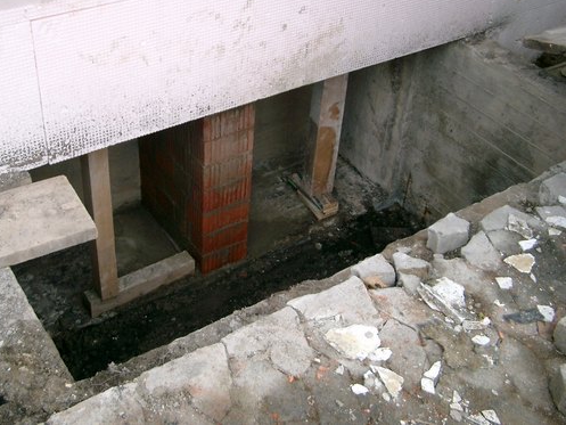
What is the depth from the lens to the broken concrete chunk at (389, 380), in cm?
204.9
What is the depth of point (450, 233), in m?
2.457
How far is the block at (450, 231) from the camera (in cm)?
250.2
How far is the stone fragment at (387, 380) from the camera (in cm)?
204.9
